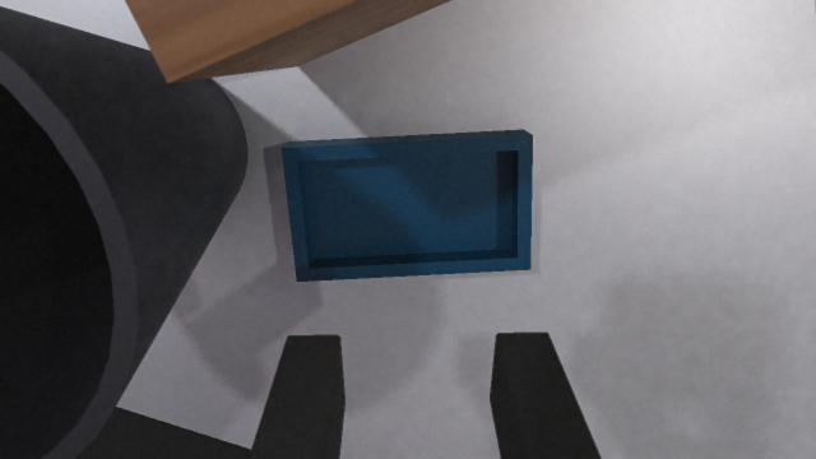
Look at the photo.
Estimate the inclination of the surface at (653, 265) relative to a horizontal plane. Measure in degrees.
Approximately 0 deg.
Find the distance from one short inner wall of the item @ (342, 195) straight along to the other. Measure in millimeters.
Approximately 60 mm.
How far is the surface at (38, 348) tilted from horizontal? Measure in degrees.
Approximately 83 deg.
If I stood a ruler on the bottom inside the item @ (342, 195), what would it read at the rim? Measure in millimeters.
Approximately 8 mm.
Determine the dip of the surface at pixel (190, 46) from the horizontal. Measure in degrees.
Approximately 0 deg.
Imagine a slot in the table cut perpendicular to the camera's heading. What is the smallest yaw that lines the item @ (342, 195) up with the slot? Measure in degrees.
Approximately 3 deg.
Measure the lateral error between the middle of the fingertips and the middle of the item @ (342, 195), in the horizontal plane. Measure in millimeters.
Approximately 10 mm.
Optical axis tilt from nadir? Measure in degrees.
Approximately 17 deg.
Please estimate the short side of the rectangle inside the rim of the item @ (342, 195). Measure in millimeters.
Approximately 31 mm.
